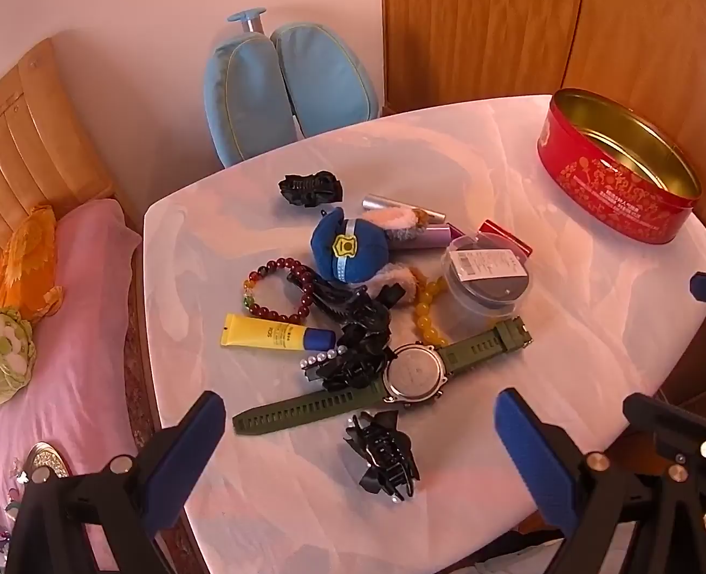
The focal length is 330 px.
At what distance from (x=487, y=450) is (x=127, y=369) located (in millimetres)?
769

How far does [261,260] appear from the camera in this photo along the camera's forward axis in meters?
0.32

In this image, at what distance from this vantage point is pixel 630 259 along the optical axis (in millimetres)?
288

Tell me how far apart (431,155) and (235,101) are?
0.51 meters

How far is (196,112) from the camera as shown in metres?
0.93

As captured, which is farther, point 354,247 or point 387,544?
point 354,247

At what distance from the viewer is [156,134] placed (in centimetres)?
90.5

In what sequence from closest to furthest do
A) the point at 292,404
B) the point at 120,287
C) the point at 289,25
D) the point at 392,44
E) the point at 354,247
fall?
the point at 292,404
the point at 354,247
the point at 289,25
the point at 120,287
the point at 392,44

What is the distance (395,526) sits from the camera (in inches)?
7.22

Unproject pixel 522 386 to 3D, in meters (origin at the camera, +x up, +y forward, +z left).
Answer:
(-0.078, 0.230, -0.134)

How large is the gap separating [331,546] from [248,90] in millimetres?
822

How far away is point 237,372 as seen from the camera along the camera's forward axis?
0.26m

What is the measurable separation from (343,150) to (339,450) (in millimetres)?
355

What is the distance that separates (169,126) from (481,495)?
1233 millimetres

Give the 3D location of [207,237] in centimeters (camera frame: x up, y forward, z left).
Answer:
(5.7, 34.5, 16.3)

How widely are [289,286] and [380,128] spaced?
0.28 m

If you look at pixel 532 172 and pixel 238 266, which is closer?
pixel 238 266

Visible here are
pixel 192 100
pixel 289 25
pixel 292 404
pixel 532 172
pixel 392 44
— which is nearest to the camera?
pixel 292 404

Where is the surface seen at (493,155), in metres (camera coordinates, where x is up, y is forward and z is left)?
(0.179, 0.395, -0.188)

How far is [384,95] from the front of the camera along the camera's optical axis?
3.934 ft

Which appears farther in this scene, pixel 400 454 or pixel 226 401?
pixel 226 401

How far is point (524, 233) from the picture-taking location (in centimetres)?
31.7

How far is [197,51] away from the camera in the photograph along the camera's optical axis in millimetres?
758
